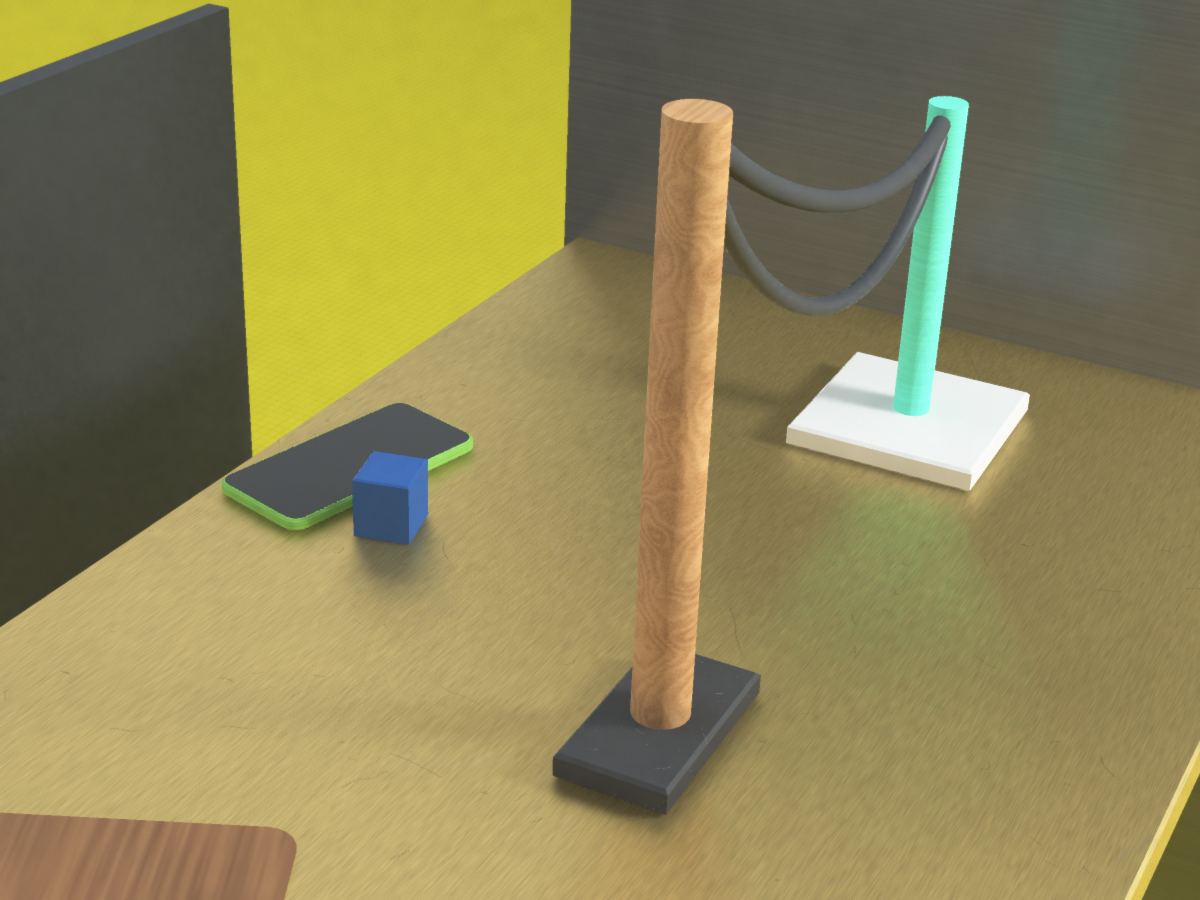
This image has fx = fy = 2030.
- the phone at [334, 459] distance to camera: 1.212m
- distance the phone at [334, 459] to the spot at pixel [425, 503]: 0.079m
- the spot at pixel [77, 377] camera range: 1.594m
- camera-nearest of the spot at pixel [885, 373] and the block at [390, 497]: the block at [390, 497]
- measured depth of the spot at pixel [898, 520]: 1.189m
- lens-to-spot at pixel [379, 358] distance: 2.783m
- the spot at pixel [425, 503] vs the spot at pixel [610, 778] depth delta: 0.218m
